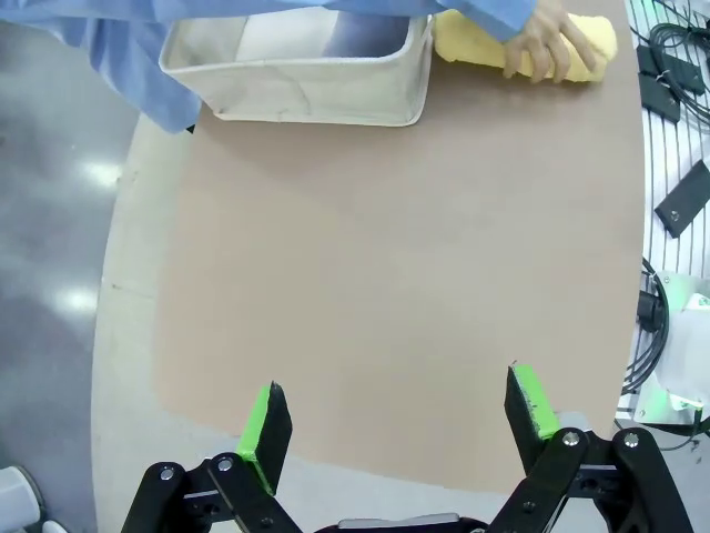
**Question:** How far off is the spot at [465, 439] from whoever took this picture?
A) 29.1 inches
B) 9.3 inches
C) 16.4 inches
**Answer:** C)

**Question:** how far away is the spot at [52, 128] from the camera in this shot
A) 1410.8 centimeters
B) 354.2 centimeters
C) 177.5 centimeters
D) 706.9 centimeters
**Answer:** C)

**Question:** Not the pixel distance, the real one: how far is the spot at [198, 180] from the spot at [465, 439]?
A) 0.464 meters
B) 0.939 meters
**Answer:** A)

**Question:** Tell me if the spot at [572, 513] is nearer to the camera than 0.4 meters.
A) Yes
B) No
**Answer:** B)

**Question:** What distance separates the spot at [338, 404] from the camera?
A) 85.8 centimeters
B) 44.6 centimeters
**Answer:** B)

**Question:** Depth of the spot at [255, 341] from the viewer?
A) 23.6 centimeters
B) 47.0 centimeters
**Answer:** B)

